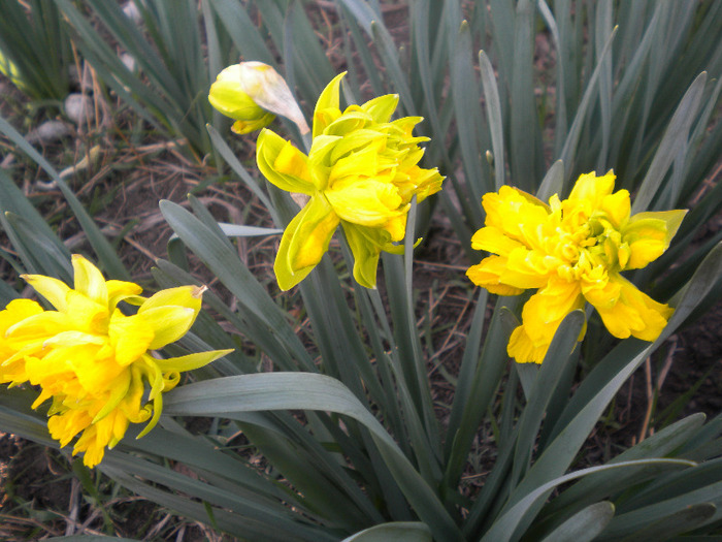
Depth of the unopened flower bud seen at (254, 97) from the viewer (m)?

About 0.286 m.

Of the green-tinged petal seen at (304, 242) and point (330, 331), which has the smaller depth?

The green-tinged petal seen at (304, 242).

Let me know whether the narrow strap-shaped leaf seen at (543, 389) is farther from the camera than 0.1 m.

Yep.

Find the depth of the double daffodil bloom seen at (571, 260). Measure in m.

About 0.299 m.

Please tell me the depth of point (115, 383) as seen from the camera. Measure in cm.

About 26.4 cm.

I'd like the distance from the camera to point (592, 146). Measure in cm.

About 41.9 cm.

